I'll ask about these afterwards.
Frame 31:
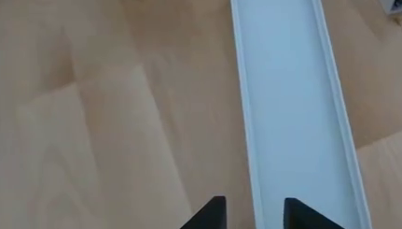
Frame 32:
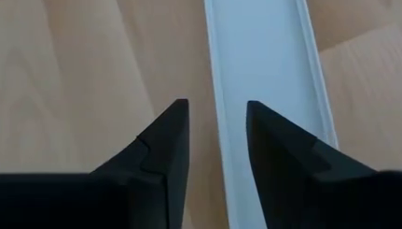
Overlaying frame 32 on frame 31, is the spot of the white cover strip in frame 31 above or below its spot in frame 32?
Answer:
Below
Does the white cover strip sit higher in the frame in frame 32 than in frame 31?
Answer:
Yes
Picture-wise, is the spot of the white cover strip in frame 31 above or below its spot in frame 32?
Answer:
Below
